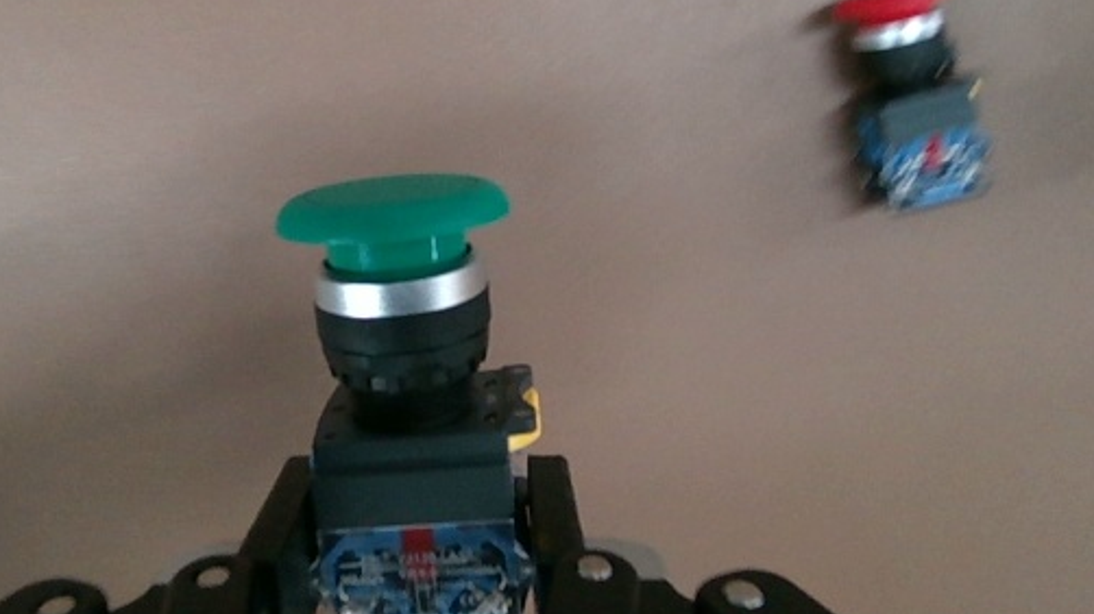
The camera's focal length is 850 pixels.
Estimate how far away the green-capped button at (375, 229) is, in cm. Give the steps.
Real size ≈ 3.5 cm
Opposite edges: (285, 239), (499, 217)
Apparent size = √((499 − 285)² + (239 − 217)²) = 215 px
Distance from the camera = focal length × real size ÷ apparent size = 850 × 3.5 ÷ 215 = 13.8 cm
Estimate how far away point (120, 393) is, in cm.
35.3
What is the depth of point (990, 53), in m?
0.307
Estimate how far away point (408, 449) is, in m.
0.135
